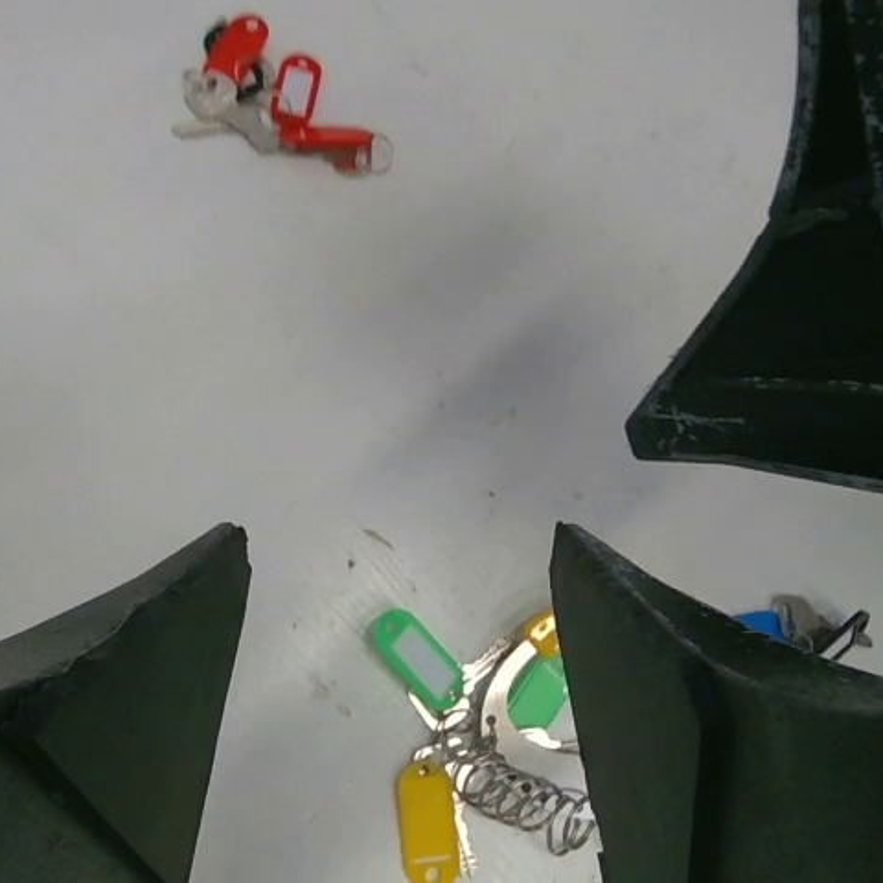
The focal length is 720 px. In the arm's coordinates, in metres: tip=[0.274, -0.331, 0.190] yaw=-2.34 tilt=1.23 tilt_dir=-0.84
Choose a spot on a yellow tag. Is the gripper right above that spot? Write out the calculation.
Yellow tag: at (429, 810)
Spot straight below the gripper: (327, 623)
Offset right in the picture ≈ 0.044 m
Offset up in the picture ≈ -0.073 m
Picture right, in the arm's axes = (cos(yaw), sin(yaw)) = (cos(-2.34), sin(-2.34)) = (-0.696, -0.718)
Picture up, in the arm's axes = (-sin(yaw), cos(yaw)) = (0.718, -0.696)
Move = offset right × picture right + offset up × picture up = 0.044 × (-0.696, -0.718) + (-0.073) × (0.718, -0.696) = (-0.083, 0.019) m
Target = tip + move = (0.274, -0.331) + (-0.083, 0.019) = (0.191, -0.312) m
Distance to move = √((-0.083)² + 0.019²) = 0.085 m
Lined up (within 0.02 m)? 0.085 ≥ 0.02, so no
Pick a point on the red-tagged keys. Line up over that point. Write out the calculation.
Red-tagged keys: at (282, 111)
Spot straight below the gripper: (327, 623)
Offset right in the picture ≈ -0.037 m
Offset up in the picture ≈ 0.257 m
Picture right, in the arm's axes = (cos(yaw), sin(yaw)) = (cos(-2.34), sin(-2.34)) = (-0.696, -0.718)
Picture up, in the arm's axes = (-sin(yaw), cos(yaw)) = (0.718, -0.696)
Move = offset right × picture right + offset up × picture up = -0.037 × (-0.696, -0.718) + 0.257 × (0.718, -0.696) = (0.210, -0.152) m
Target = tip + move = (0.274, -0.331) + (0.210, -0.152) = (0.484, -0.483) m
Distance to move = √(0.210² + (-0.152)²) = 0.259 m
Already lined up (within 0.02 m)? 0.259 ≥ 0.02, so no
